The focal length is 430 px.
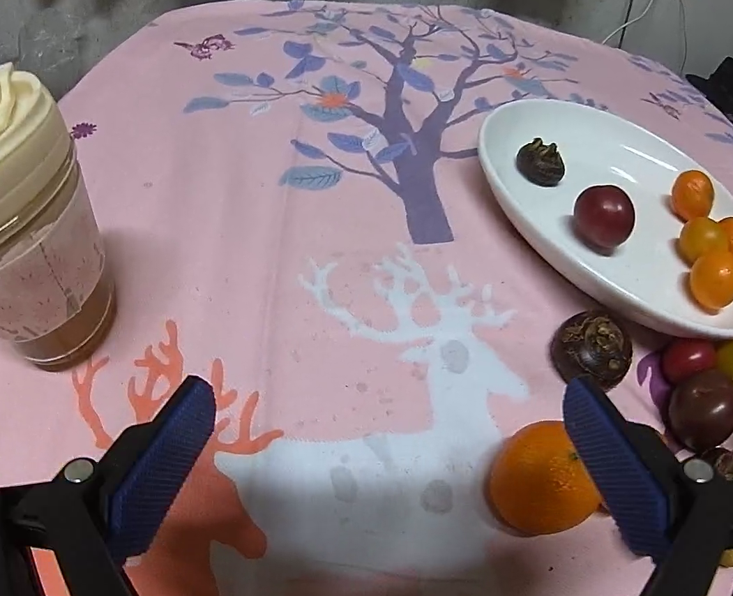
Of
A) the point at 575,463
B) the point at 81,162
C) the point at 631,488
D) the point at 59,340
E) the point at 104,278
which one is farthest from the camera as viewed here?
the point at 81,162

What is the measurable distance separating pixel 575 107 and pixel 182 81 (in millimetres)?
367

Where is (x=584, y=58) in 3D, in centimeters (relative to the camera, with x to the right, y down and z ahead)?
(33.5, -36.4, 52.3)

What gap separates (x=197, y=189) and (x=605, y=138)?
0.341 meters

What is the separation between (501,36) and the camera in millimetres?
490

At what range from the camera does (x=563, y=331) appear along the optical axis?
194 millimetres

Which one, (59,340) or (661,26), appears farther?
(661,26)

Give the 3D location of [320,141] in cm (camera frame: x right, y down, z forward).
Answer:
(-3.4, -11.3, 29.7)

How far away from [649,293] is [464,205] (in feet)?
0.430

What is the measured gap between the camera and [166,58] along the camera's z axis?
0.373 m

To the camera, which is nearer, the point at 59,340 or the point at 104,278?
the point at 59,340

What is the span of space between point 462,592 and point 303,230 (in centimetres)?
19.5

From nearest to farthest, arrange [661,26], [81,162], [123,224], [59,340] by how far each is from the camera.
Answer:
[59,340] < [123,224] < [81,162] < [661,26]

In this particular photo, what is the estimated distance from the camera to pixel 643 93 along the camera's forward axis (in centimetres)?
47.4

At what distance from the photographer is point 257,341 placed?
0.623ft

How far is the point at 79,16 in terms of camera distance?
0.776 metres

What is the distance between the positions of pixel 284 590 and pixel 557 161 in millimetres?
294

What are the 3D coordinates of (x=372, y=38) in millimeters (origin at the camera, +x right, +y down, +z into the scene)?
(4, -303, 437)

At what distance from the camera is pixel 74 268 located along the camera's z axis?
0.473 ft

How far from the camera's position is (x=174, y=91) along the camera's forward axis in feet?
1.077

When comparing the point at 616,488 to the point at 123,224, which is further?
the point at 123,224

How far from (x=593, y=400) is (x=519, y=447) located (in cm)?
5.7

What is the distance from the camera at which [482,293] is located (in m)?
0.220
